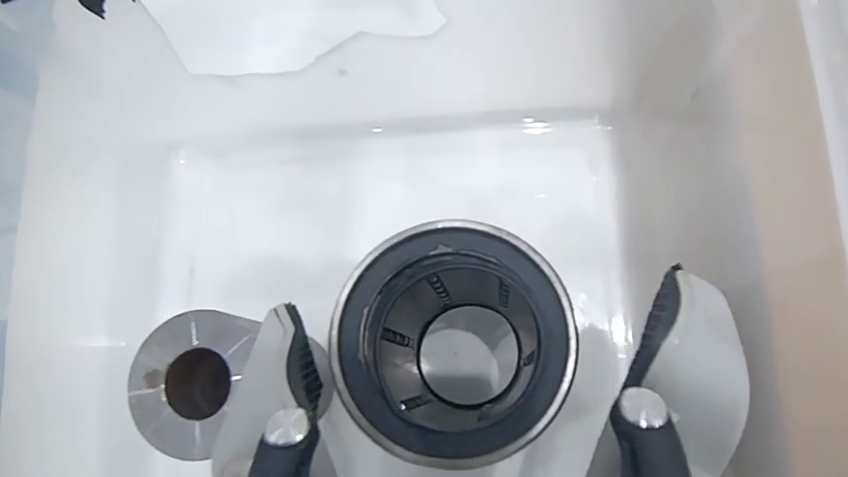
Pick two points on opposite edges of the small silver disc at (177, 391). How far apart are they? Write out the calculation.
Physical span ≈ 3.6 cm
Endpoints: (156, 448), (208, 310)
Span in the image = sqrt((208 - 156)^2 + (448 - 310)^2) = 147 px
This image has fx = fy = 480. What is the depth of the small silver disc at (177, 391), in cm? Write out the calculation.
Distance from the camera = focal length * physical span / span in the image = 480 * 3.6 / 147 = 11.8 cm
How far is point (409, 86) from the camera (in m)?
0.161
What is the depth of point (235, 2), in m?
0.122
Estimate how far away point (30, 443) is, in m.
0.171
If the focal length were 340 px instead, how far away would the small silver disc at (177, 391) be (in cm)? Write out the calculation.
Distance from the camera = focal length * physical span / span in the image = 340 * 3.6 / 147 = 8.3 cm
